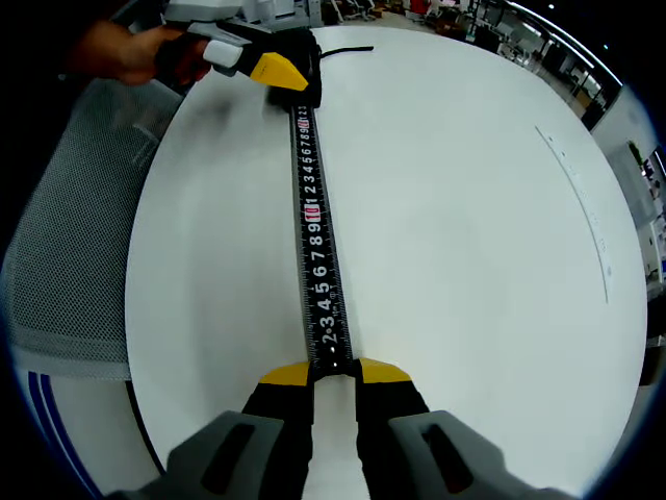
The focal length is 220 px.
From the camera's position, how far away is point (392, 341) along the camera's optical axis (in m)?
0.126

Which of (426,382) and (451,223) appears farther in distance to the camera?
(451,223)

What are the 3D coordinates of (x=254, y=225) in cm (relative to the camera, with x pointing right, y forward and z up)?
(-6.0, 15.3, 2.4)

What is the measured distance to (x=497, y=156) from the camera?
0.169 m

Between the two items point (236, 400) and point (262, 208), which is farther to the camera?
point (262, 208)

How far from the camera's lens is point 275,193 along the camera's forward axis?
0.160 meters

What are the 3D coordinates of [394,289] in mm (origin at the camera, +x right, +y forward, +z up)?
(38, 136, -20)

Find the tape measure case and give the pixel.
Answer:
[303,47]

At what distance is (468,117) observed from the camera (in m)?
0.187

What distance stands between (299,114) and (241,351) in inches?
8.12

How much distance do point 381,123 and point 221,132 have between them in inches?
6.70

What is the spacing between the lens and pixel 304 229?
0.450ft

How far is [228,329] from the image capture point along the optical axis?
131 millimetres

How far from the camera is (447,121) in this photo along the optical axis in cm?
18.3

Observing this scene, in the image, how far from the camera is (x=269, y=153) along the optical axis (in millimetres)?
173

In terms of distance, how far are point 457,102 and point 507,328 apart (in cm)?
26.4

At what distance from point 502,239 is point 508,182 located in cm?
7.0

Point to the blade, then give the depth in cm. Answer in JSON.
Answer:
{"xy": [317, 240], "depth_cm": 13.5}

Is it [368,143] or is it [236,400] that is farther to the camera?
[368,143]
